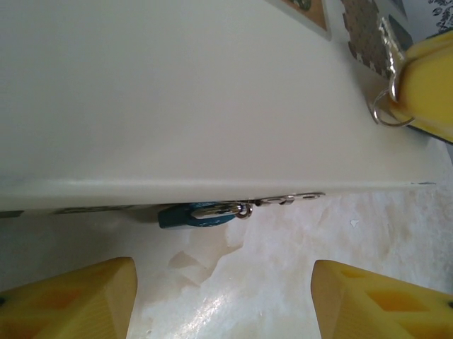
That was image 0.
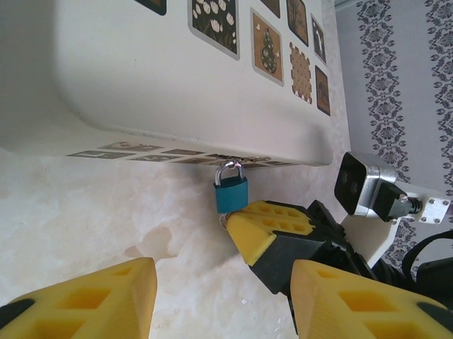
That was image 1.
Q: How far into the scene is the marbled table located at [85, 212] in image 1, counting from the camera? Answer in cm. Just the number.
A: 16.1
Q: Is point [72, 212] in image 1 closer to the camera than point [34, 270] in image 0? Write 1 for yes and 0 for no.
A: 0
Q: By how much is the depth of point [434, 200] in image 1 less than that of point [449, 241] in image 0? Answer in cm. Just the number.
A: 23.1
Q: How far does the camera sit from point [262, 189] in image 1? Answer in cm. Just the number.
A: 31.9
